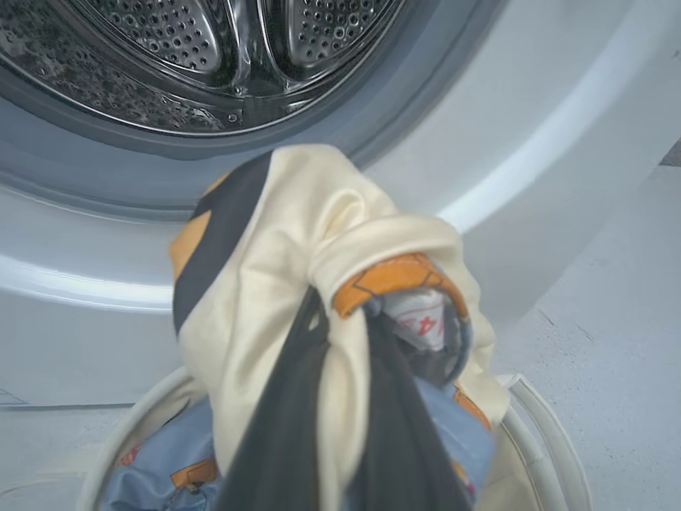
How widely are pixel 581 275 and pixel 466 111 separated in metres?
0.637

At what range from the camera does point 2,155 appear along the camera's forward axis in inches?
7.17

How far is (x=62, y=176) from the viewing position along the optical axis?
196 millimetres

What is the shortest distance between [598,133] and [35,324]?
400 mm

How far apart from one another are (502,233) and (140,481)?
10.90 inches

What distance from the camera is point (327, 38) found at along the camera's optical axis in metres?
0.461

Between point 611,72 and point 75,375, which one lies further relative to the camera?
point 75,375

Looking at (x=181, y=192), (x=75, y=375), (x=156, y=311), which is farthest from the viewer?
(x=75, y=375)

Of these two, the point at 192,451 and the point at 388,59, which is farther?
the point at 192,451

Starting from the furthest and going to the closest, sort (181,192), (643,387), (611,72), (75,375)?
(643,387), (75,375), (181,192), (611,72)

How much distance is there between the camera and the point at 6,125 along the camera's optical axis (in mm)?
189

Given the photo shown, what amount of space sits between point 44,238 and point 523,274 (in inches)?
13.56

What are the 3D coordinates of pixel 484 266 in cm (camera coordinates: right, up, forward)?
(11.1, -0.9, 26.3)

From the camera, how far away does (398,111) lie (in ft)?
0.586

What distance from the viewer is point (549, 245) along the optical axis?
0.252m

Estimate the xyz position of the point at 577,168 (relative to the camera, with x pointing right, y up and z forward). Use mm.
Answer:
(140, 52, 198)

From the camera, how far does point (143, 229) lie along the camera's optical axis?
0.759ft

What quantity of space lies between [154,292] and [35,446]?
309mm

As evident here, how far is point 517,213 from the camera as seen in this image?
222mm

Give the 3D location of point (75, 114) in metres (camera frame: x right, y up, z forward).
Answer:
(-0.178, 0.095, 0.231)

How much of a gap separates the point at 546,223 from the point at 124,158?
28.2 cm

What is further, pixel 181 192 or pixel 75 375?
pixel 75 375

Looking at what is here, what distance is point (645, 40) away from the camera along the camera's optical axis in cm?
14.7
